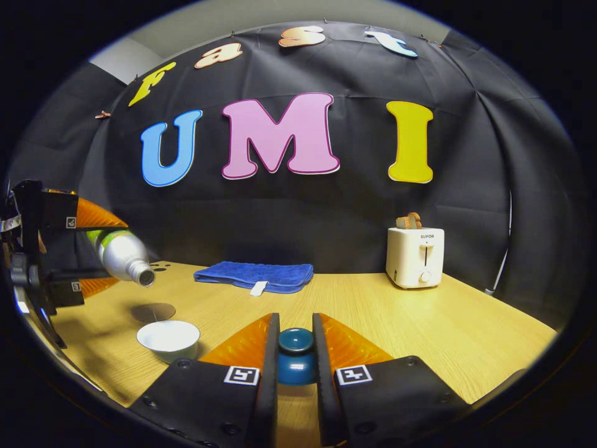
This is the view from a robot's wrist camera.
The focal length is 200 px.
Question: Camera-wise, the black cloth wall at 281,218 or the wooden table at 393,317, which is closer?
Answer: The wooden table

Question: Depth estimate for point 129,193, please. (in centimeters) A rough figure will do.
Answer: 67 cm

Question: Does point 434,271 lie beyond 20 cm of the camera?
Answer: Yes

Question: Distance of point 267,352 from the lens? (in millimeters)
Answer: 83 mm

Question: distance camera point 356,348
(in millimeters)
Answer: 85 mm

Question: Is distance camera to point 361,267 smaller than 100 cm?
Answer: Yes

